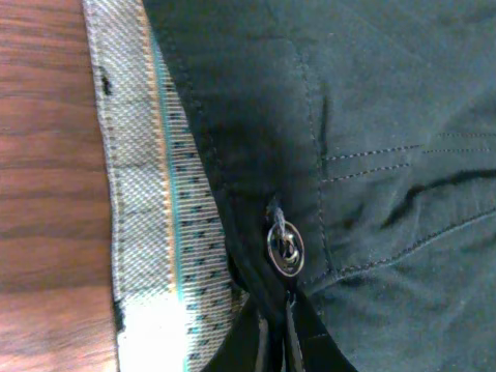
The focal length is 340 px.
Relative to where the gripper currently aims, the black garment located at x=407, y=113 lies 6 cm to the right and 4 cm up.
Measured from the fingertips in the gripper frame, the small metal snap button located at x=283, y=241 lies 0 cm to the right, 0 cm up and 3 cm forward.
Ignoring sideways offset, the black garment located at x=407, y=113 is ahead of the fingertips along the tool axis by 8 cm.
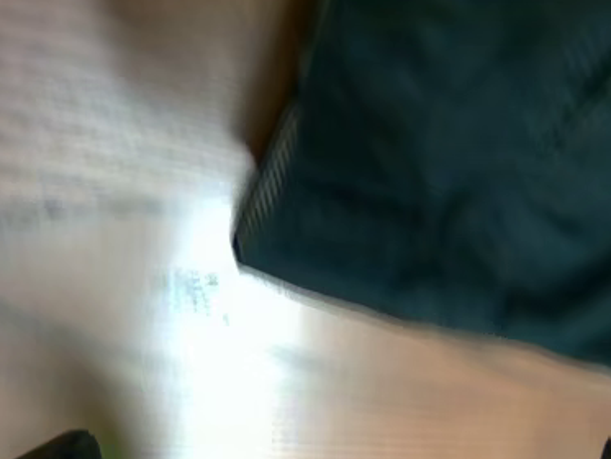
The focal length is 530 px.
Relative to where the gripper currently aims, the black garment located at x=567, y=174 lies 7 cm to the right and 2 cm up.
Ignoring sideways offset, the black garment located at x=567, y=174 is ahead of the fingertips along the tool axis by 11 cm.
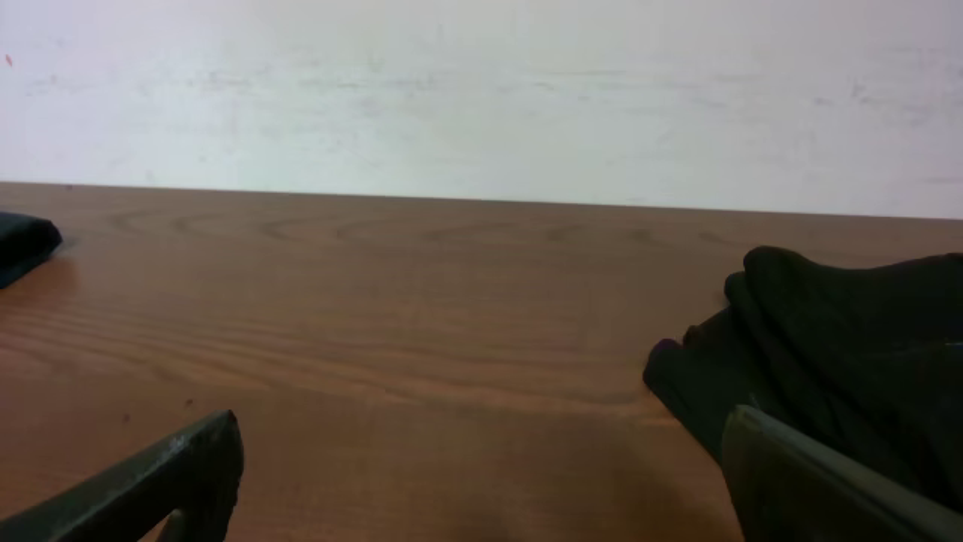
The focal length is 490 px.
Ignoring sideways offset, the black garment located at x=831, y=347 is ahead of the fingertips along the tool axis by 20 cm.
